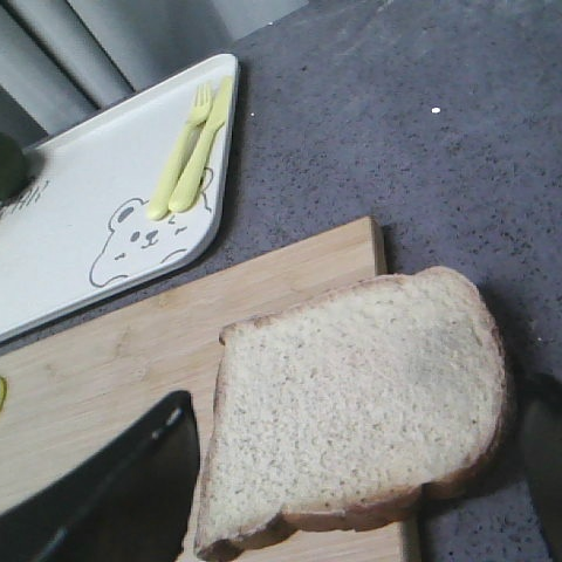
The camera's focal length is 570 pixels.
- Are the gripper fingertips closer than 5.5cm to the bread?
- no
